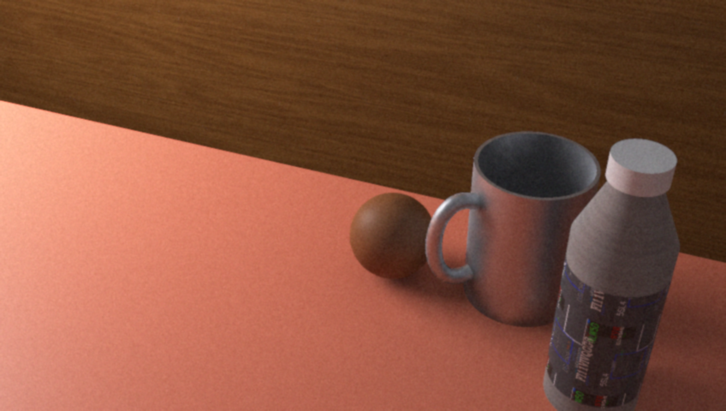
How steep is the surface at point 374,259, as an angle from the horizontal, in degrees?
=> 90
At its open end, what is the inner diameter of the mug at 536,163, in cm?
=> 6.9
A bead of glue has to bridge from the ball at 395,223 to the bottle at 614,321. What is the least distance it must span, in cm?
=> 10.0
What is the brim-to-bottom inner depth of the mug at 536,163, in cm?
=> 9.2
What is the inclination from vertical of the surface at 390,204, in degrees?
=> 82
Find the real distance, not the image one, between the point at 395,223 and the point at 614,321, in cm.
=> 16.0
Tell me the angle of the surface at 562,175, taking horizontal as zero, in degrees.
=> 90
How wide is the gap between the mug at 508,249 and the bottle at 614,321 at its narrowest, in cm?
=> 2.8
